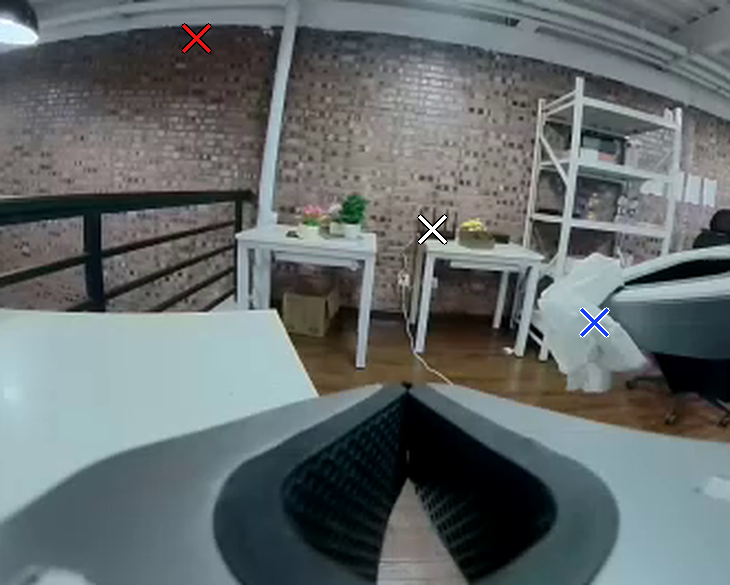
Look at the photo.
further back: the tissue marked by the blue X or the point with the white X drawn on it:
The point with the white X drawn on it
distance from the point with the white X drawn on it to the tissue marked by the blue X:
8.5 feet
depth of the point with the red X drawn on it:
7.5 feet
